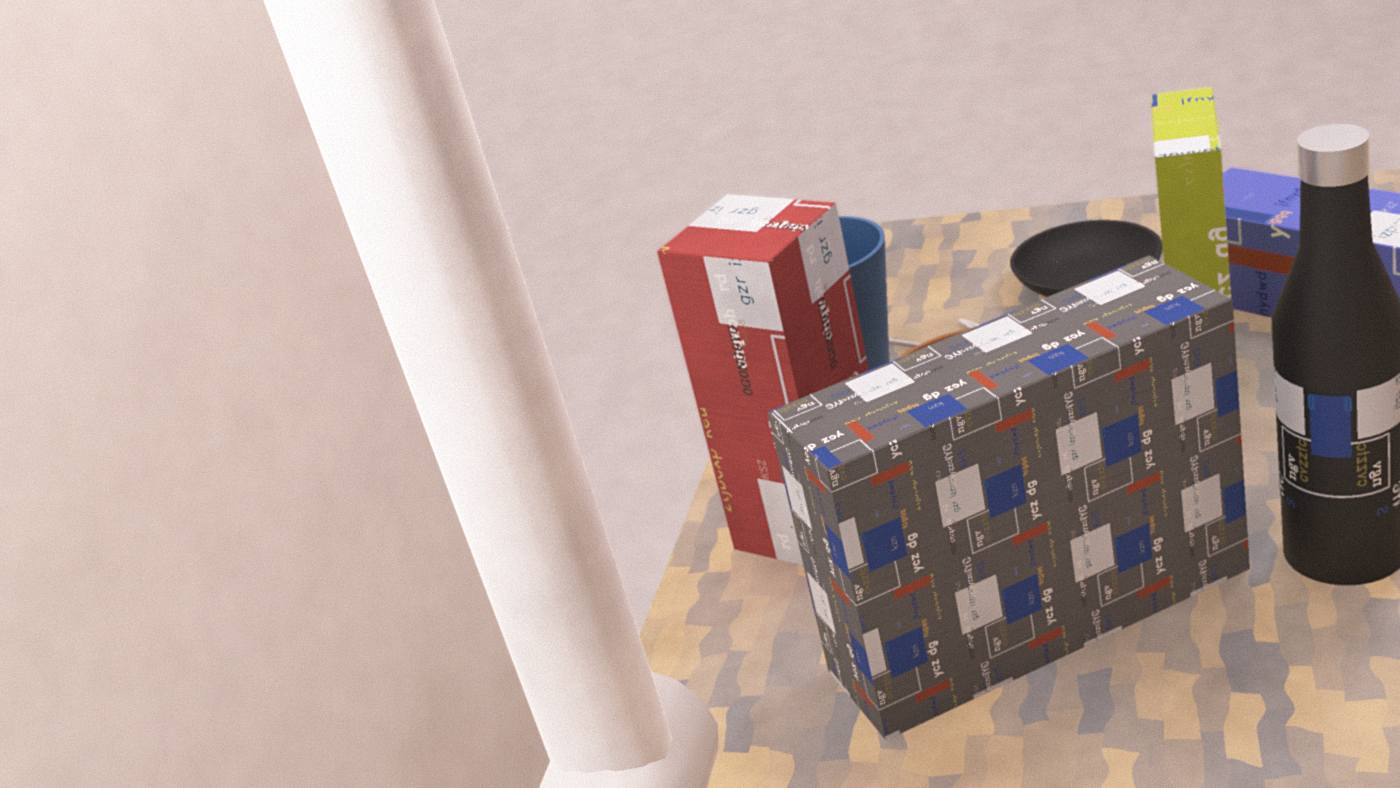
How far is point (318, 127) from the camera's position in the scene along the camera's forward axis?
463 mm

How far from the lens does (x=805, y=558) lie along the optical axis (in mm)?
800

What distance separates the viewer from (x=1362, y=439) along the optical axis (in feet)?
2.52

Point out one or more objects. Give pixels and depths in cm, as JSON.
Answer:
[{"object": "bowl", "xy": [1080, 253], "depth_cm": 116.3}, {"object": "box", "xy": [1018, 489], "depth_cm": 75.6}]

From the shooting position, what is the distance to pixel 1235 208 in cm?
103.7

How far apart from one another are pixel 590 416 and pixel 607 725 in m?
2.36

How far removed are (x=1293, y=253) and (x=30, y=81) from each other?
29.40 inches

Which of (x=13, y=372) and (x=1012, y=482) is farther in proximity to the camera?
(x=13, y=372)

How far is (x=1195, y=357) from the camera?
765 mm

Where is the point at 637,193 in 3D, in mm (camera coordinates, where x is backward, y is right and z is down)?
(-3775, -146, -469)

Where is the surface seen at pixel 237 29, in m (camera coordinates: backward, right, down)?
(-1.056, -0.303, -0.238)

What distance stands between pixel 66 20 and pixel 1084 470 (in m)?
0.60

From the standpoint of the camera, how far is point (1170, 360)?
760 mm

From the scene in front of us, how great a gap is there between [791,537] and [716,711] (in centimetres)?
12.5

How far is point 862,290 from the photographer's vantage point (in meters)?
1.02

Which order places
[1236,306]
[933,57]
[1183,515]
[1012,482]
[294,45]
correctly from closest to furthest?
1. [294,45]
2. [1012,482]
3. [1183,515]
4. [1236,306]
5. [933,57]

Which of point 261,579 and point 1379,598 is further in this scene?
point 261,579

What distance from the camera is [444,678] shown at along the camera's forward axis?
1.27 m
